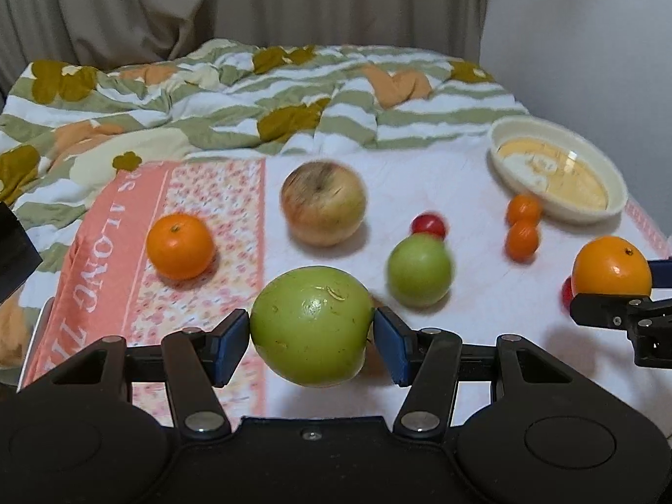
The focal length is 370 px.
Input: Reading the image line by line, starting at the top like a page of text, which of the large yellowish apple located at x=323, y=203 or the green apple located at x=311, y=326 comes earlier?
Output: the large yellowish apple
Input: Using a heat-style depth colormap where near is light and far is dark, would the green apple located at x=311, y=326 or the large yellowish apple located at x=323, y=203 be the darker patch? Answer the green apple located at x=311, y=326 or the large yellowish apple located at x=323, y=203.
Output: the large yellowish apple
